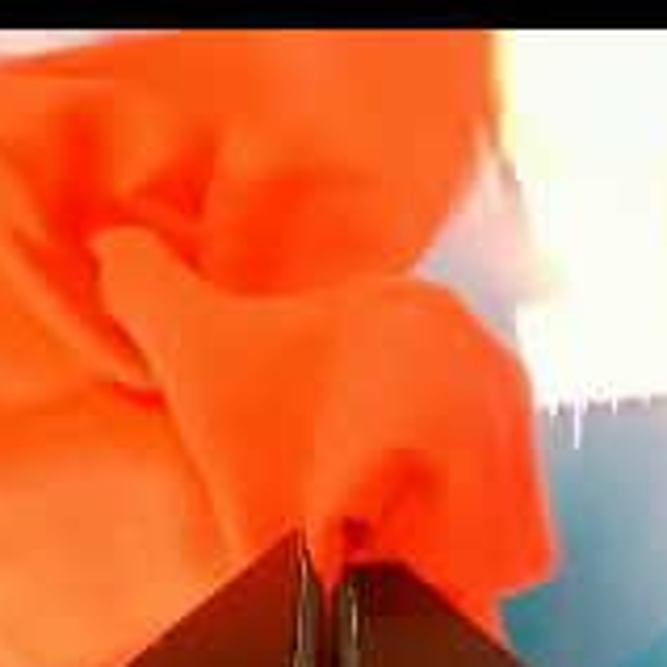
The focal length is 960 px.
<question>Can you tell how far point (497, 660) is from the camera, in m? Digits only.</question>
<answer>0.118</answer>
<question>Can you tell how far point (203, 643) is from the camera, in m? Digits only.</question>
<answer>0.119</answer>
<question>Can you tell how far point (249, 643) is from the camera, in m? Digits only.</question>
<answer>0.120</answer>
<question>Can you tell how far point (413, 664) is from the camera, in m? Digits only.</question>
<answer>0.116</answer>
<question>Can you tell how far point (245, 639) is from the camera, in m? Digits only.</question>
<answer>0.121</answer>
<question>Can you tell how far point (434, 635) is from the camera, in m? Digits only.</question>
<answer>0.124</answer>
